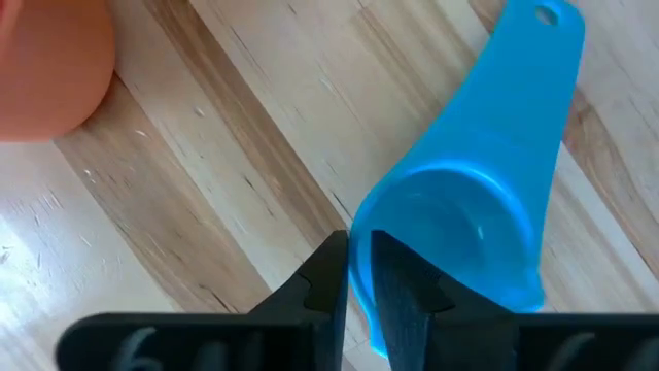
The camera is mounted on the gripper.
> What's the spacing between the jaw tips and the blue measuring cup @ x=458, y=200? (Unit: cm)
3.9 centimetres, roughly.
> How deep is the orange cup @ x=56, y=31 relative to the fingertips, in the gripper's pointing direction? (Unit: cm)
Roughly 2.3 centimetres ahead of the tips.
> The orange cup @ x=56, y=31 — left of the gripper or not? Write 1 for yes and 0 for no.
1
